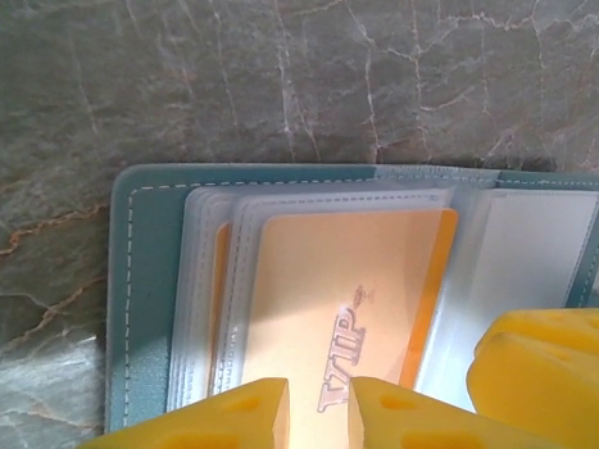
> The surface at 418,266 or the surface at 579,266: which one is nearer the camera?
[1] the surface at 418,266
[2] the surface at 579,266
1
> How far away does the surface at 27,411 sit from the point where this was shot?
[1] 0.099 m
[2] 0.069 m
1
> Estimate the camera's range to the surface at 107,371.
[1] 0.052 m
[2] 0.101 m
[3] 0.384 m
[4] 0.197 m
2
> Give me the depth of the surface at 31,322.
[1] 0.093 m
[2] 0.144 m
1
> Can you estimate how far the surface at 42,385 is from the surface at 237,3?
[1] 0.154 m
[2] 0.081 m
2
> how far away is the surface at 237,3 from the camera in this shot
[1] 0.142 m
[2] 0.090 m
2
> How far is the surface at 42,385 from me, looking through this camera?
[1] 0.099 m
[2] 0.032 m
[3] 0.056 m
1
